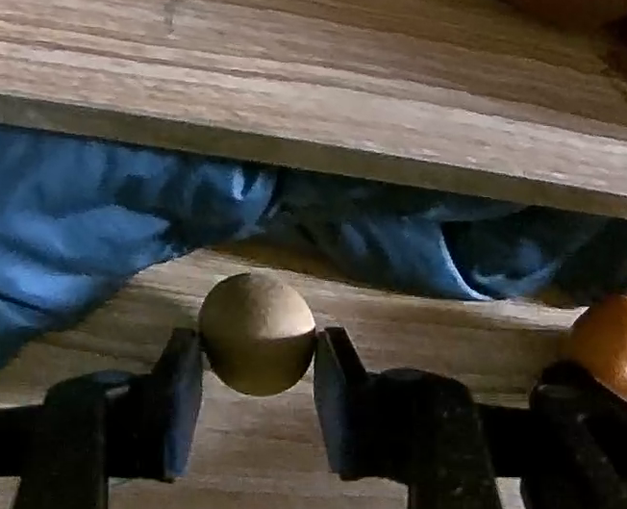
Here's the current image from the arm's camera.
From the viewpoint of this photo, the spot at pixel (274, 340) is 132 mm away.
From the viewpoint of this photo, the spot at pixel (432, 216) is 168 mm away.
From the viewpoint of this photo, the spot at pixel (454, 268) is 191 mm away.
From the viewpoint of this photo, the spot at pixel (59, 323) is 161 mm away.
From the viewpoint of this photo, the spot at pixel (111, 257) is 155 mm away.
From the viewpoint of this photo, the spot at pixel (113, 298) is 172 mm away.
